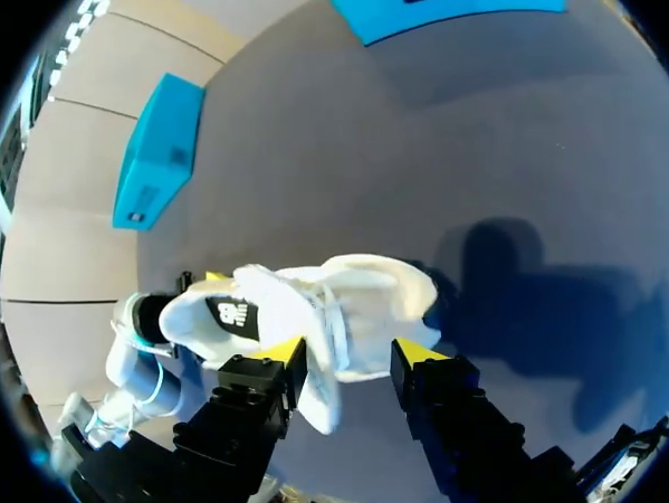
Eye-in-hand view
Input: Find the distance between pixel [485, 292] and the camera. Measure in centimetres.
Output: 16.0 centimeters
Input: Estimate how far from the lens pixel [368, 282] is. Measure in centimetres.
Output: 13.9 centimeters
Input: What's the camera depth reading for pixel [287, 92], in centimetres?
Output: 28.5 centimeters
Input: Distance from camera: which is greater, pixel [450, 161] or pixel [467, 372]?
Output: Pixel [450, 161]
Input: Please report the distance between the lens and pixel [543, 248]. Measure in centimetres.
Output: 13.4 centimeters
Input: Tell me if pixel [365, 334] is beyond 30 centimeters from the camera. Reply YES or NO.
Output: NO
